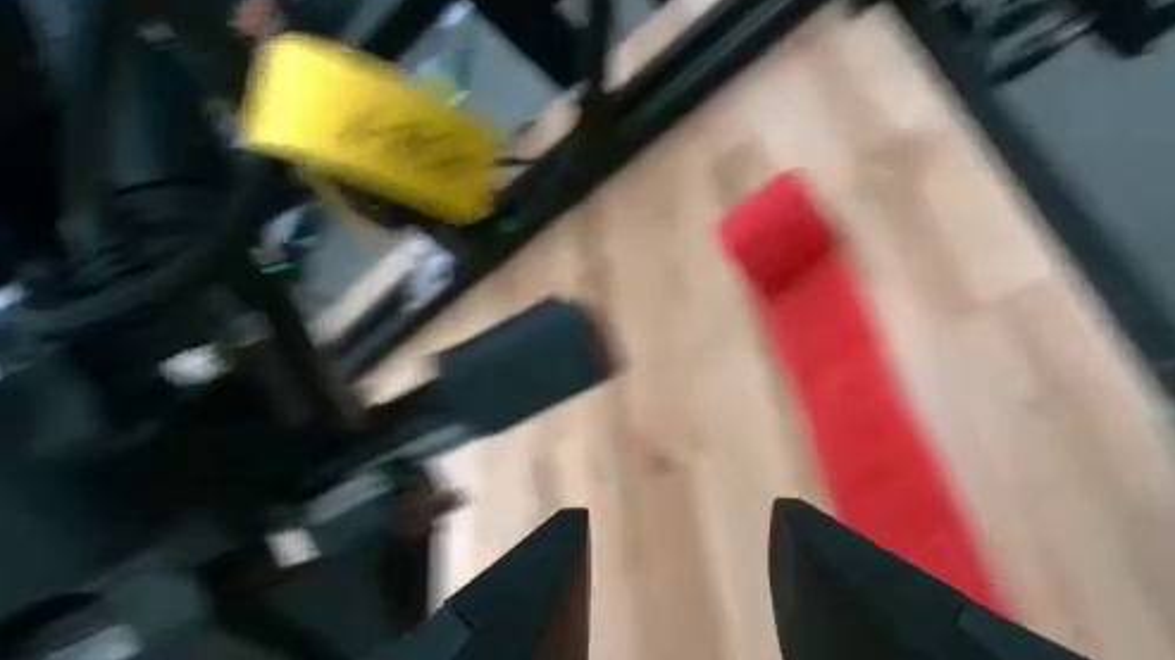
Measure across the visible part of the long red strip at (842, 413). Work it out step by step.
True span ≈ 4.2 cm
Edge pixels: (812, 427), (897, 389)
Span in the image = √((897 − 812)² + (427 − 389)²) = 93 px
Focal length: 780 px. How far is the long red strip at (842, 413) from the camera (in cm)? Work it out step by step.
Depth = focal length × true span ÷ span in the image = 780 × 4.2 ÷ 93 = 35.2 cm
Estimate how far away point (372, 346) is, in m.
0.747
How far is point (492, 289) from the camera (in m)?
0.668
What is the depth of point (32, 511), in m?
0.113
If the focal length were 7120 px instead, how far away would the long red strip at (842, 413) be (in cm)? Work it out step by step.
Depth = focal length × true span ÷ span in the image = 7120 × 4.2 ÷ 93 = 321.5 cm
